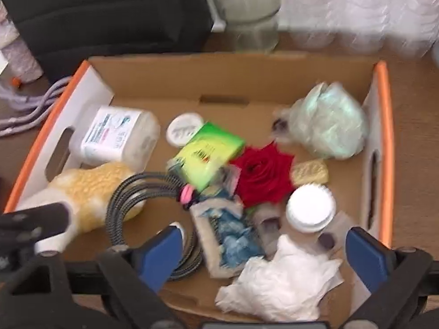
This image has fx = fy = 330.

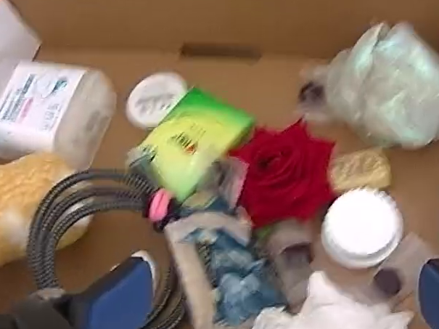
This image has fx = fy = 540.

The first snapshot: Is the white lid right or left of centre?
right
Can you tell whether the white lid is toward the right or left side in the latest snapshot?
right
